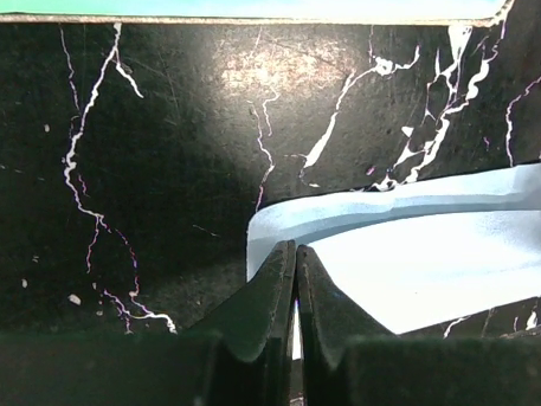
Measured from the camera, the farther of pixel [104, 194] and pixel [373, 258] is pixel [373, 258].
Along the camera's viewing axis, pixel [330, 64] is 0.135 m out.
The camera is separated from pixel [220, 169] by 0.142 m.
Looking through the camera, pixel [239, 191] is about 0.148 m away.
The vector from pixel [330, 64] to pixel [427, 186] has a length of 0.064 m.
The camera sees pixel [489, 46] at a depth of 0.148 m.
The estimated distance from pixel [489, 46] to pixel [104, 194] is 0.130 m.
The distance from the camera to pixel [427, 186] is 0.170 m.
